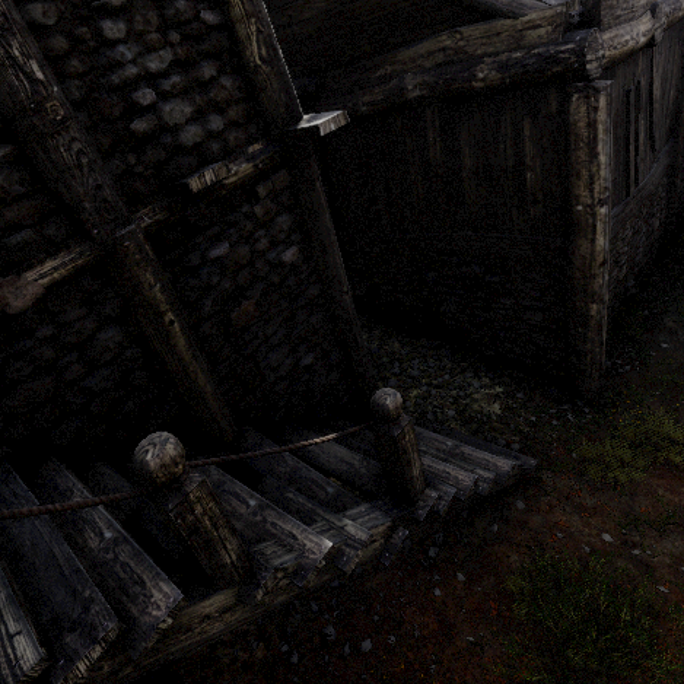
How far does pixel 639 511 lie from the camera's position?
6.48 metres

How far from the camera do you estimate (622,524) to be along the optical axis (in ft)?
20.9

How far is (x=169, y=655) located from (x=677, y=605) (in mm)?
5530

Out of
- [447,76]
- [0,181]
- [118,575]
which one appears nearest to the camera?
[118,575]

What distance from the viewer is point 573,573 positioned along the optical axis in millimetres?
5366

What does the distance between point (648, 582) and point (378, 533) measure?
3.67 meters

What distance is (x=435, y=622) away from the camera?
5.67 m

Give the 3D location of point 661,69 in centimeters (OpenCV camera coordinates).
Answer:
(526, -455, 848)

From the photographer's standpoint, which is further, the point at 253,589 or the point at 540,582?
the point at 540,582

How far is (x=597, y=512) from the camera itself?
21.4 feet

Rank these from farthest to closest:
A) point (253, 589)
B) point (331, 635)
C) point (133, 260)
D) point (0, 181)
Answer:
point (331, 635) > point (133, 260) > point (0, 181) > point (253, 589)

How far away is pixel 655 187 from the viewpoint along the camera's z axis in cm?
913

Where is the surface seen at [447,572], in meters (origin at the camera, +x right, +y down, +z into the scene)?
(1.30, 2.95, 6.11)

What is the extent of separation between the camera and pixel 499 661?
5.29 m

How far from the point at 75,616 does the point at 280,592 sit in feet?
4.67

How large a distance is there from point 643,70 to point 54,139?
8514 mm

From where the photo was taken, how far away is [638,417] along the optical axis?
7.60 m

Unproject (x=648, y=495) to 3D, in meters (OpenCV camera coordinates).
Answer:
(3.99, 2.04, 6.62)

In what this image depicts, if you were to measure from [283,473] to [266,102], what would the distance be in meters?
4.02

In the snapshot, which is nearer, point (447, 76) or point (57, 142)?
point (57, 142)

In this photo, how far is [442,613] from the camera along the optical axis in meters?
5.75

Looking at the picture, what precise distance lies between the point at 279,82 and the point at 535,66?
11.3ft

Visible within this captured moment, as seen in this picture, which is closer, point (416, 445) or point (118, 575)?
point (118, 575)
